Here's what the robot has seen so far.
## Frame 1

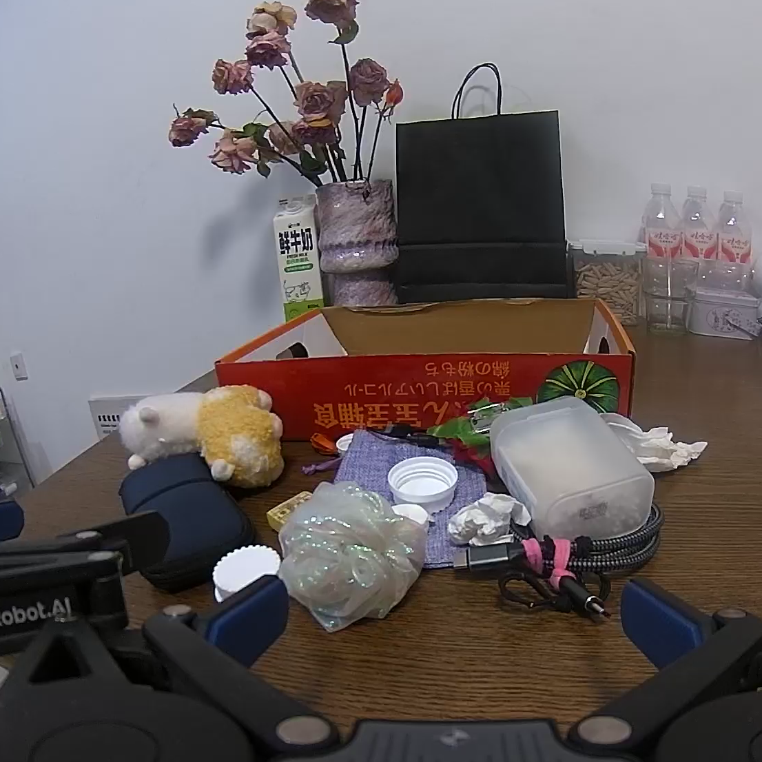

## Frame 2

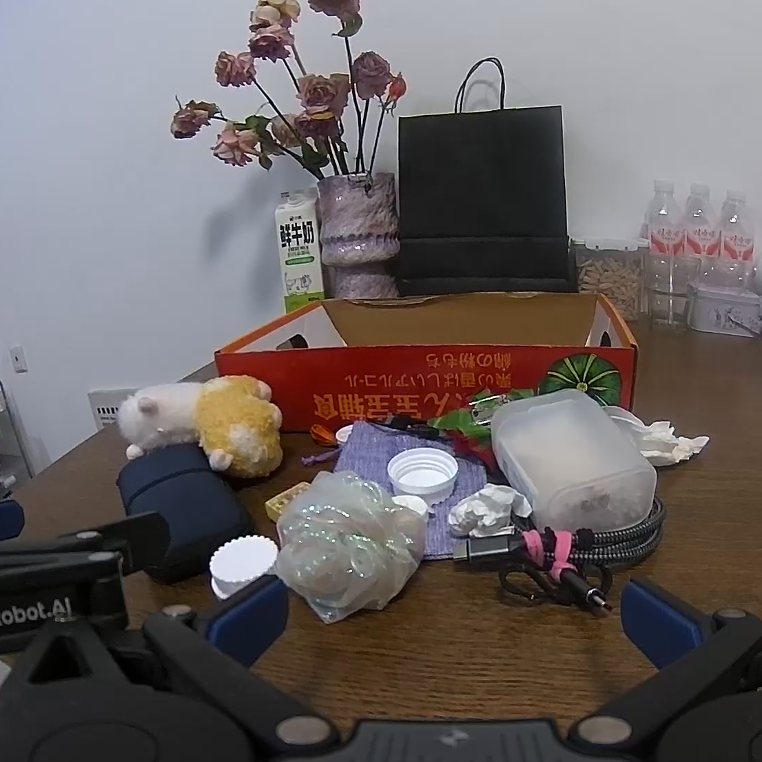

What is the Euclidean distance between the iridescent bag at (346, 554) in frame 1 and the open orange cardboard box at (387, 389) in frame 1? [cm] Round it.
19 centimetres
